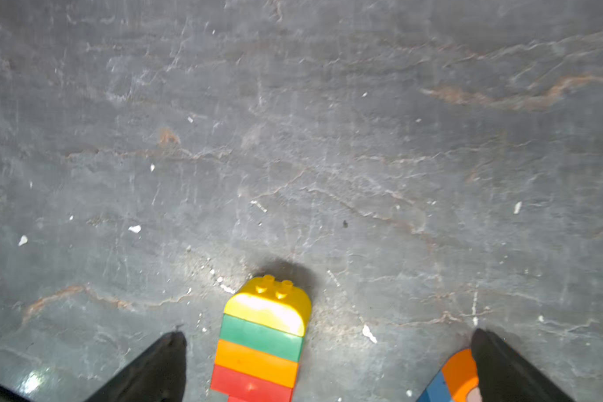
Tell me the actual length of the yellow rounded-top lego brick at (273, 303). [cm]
5.8
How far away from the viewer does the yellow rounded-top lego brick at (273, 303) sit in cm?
22.0
